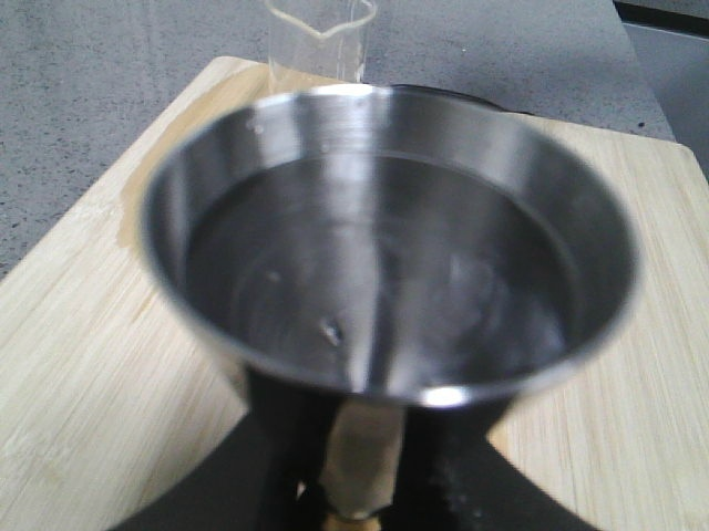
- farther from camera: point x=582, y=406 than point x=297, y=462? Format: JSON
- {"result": true}
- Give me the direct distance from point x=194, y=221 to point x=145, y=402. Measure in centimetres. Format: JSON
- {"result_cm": 9.0}
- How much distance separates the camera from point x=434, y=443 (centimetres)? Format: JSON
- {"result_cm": 6.6}
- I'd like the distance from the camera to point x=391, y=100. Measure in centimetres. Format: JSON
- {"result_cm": 11.4}
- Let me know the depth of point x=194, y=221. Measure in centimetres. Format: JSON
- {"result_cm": 9.8}
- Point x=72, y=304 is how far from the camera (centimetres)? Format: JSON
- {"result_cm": 18.5}
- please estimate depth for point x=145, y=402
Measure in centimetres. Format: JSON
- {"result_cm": 16.3}
